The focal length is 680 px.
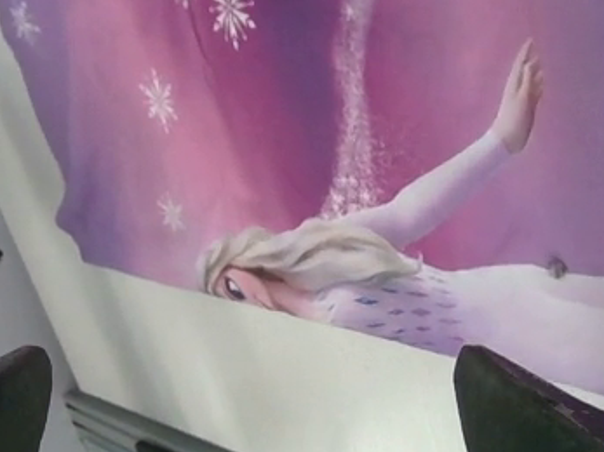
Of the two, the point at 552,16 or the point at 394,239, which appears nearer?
the point at 552,16

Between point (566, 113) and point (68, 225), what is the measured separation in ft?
1.674

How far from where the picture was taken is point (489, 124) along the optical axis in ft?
0.988

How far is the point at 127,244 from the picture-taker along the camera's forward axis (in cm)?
59.0

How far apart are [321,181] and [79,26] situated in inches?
9.38

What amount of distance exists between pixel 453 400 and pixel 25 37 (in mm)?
445

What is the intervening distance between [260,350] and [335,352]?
0.084 meters

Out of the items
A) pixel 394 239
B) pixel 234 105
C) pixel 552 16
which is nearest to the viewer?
pixel 552 16

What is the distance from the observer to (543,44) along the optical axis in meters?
0.273

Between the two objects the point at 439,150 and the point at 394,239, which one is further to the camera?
the point at 394,239

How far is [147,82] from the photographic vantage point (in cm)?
46.8

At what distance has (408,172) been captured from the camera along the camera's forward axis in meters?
0.343

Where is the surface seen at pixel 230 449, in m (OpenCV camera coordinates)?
(-0.067, 0.209, 0.624)

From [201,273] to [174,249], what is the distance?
33 millimetres

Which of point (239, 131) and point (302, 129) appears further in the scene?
point (239, 131)

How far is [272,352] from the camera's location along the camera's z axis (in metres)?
0.504

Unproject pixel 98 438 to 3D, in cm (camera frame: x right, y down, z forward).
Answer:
(-27.3, 28.5, 88.5)

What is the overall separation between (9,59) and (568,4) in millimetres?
507

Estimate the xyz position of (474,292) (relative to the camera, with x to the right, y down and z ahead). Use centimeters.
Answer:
(8.6, 3.4, 34.4)

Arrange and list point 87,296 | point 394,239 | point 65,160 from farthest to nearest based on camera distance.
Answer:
point 87,296, point 65,160, point 394,239

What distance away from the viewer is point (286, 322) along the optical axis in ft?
1.556

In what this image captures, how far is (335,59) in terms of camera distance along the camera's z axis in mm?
346

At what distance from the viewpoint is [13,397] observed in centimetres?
12.1
